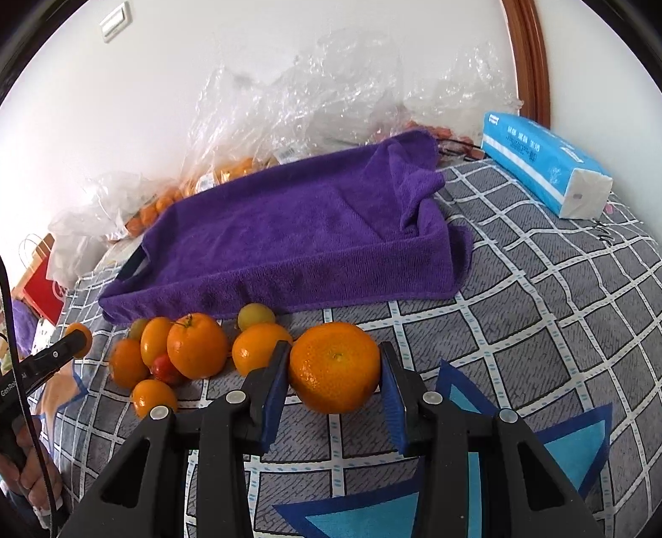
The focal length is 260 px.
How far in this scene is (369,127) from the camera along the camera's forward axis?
0.312m

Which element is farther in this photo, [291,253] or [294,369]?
[291,253]

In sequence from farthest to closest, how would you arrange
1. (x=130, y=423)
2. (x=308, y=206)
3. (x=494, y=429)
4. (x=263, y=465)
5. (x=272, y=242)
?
(x=308, y=206) → (x=272, y=242) → (x=130, y=423) → (x=263, y=465) → (x=494, y=429)

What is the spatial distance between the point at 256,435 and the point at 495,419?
7.2cm

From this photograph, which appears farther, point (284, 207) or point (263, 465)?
point (284, 207)

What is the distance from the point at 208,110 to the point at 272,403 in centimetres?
44.5

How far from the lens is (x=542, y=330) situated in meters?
0.102

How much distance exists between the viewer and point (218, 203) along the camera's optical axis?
32.7cm

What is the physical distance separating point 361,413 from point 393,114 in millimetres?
336

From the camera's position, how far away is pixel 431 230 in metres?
0.148

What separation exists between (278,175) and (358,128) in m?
0.125

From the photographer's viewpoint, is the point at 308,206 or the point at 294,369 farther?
the point at 308,206

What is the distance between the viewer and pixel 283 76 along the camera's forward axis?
1.154 ft

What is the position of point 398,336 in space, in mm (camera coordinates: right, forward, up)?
(38, 138, -37)

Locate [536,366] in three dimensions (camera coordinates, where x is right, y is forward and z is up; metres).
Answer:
(0.104, 0.094, -0.047)

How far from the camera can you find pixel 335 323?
0.112m

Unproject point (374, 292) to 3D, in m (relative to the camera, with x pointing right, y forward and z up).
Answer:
(0.026, 0.154, -0.014)

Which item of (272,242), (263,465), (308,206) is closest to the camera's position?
(263,465)

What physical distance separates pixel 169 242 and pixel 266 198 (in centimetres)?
14.5

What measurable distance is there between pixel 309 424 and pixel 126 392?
162 mm

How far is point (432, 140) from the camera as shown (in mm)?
274

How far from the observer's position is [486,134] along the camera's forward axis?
245 millimetres

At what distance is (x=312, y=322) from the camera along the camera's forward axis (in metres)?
0.163
